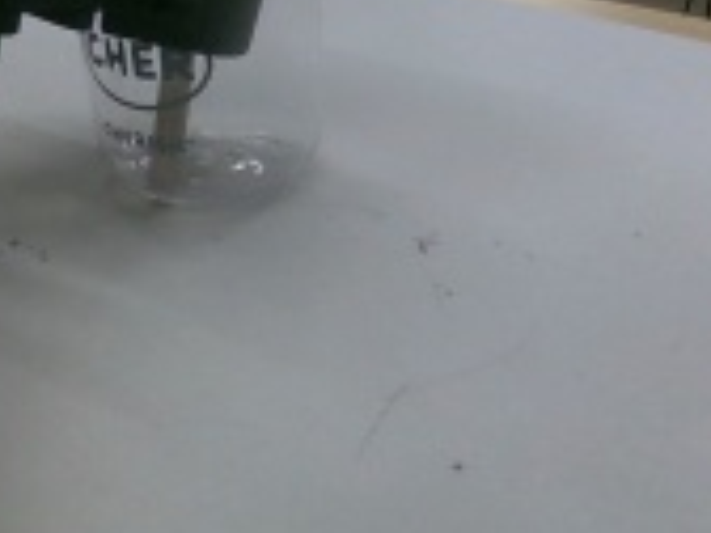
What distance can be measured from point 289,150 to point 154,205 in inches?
1.75

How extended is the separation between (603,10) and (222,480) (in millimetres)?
417

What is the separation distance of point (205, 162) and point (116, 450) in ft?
0.334

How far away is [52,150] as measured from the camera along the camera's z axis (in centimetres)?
30.9

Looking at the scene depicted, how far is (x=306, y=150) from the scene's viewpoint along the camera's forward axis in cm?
28.6

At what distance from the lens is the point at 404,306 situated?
0.238m

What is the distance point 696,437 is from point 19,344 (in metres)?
0.157

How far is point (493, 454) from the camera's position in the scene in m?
0.194

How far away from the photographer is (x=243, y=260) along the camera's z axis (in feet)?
0.832

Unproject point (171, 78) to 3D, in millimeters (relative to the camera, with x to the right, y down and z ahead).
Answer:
(-50, -51, 247)

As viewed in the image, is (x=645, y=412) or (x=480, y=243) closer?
(x=645, y=412)

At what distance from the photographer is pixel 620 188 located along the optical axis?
0.296m

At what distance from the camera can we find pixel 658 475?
19.1 centimetres

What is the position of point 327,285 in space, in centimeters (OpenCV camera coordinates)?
(-0.8, 0.5, 24.6)

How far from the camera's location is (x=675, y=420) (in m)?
0.205

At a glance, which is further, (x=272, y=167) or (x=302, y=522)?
(x=272, y=167)

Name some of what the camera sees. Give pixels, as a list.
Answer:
- clear plastic jar (209, 82)

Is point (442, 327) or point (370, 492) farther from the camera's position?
point (442, 327)
